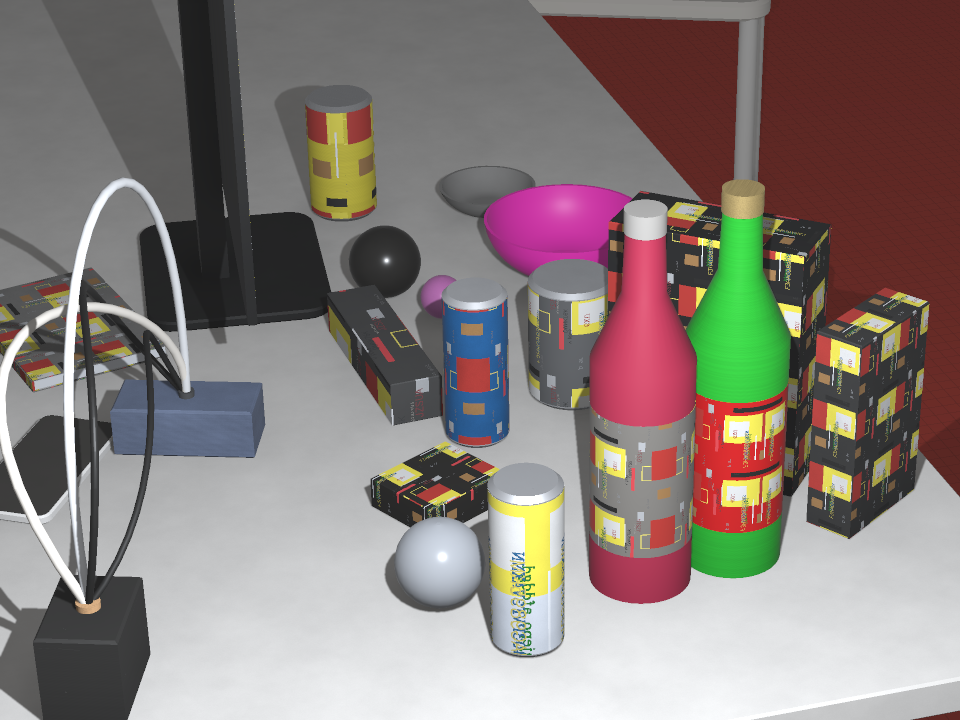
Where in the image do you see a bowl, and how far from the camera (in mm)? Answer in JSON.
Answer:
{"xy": [553, 224], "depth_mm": 2235}

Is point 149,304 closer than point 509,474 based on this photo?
No

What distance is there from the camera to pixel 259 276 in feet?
7.108

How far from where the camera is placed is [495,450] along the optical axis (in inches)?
74.66

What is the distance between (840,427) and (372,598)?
0.372m

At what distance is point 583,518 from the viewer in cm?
180.2

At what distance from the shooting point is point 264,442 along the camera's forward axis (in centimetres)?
191.5

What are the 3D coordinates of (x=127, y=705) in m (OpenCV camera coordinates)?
(-0.241, 0.236, 1.582)

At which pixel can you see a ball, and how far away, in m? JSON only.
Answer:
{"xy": [385, 260], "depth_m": 2.102}

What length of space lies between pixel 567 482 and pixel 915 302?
1.024 ft

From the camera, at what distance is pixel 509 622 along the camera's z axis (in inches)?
64.05

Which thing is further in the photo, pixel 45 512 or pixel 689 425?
pixel 45 512

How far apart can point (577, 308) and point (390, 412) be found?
180 mm

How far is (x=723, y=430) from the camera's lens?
1.667 metres

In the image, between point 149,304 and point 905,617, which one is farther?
point 149,304

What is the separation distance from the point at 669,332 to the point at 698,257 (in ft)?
0.547

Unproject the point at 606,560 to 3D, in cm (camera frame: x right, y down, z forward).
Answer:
(9.3, 14.7, 169.3)

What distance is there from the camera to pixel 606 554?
1690 millimetres

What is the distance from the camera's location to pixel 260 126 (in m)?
2.514
